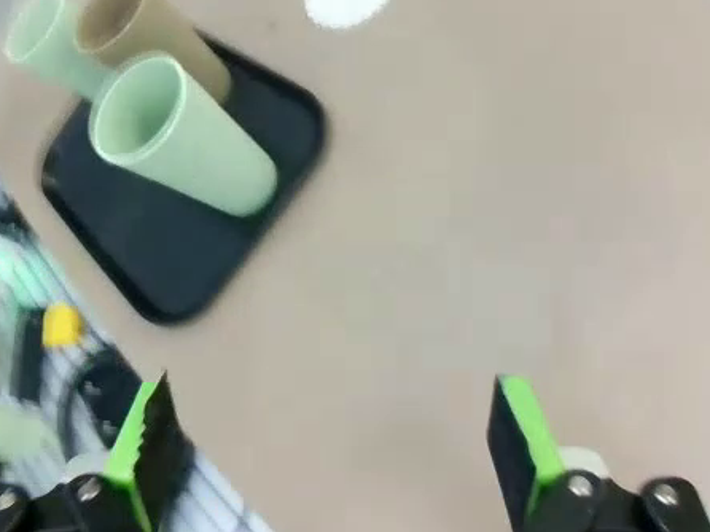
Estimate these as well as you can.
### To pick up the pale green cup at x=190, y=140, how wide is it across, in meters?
0.073 m

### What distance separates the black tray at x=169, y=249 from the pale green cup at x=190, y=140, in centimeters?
17.8 cm

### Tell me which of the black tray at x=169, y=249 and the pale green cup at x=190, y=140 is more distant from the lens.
The black tray

